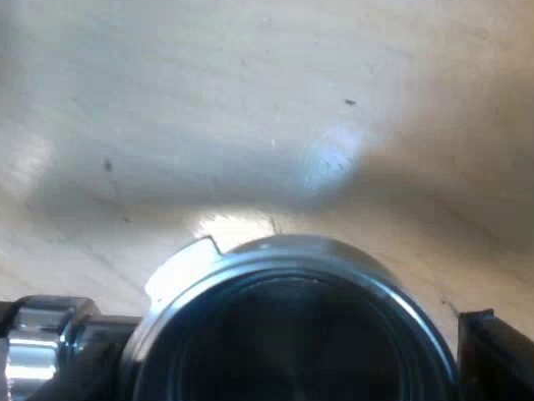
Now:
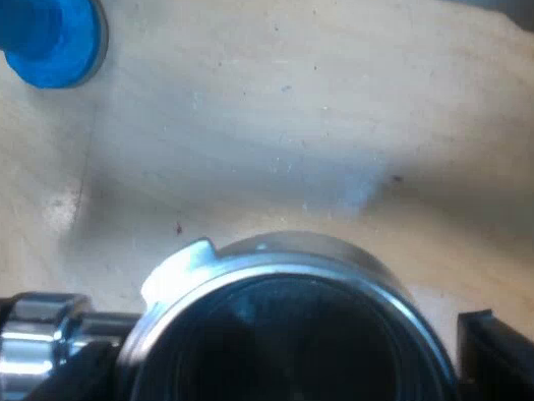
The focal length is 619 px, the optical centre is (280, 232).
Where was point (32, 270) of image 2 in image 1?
out of view
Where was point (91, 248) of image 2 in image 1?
[6, 189]
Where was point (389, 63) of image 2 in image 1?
out of view
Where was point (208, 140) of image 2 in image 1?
[132, 62]
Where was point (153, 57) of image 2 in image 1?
out of view
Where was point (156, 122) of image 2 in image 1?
[72, 41]
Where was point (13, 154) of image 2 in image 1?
out of view
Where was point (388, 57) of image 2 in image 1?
out of view
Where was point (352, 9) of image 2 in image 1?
out of view
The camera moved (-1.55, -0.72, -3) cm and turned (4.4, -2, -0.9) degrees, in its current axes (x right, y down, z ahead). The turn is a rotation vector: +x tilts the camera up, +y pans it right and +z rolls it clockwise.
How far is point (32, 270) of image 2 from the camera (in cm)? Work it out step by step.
Match in image 1: out of view, so can't triangulate
Depth ≈ 31.3 cm
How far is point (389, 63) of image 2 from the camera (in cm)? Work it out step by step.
Match in image 1: out of view, so can't triangulate
Depth ≈ 25.7 cm
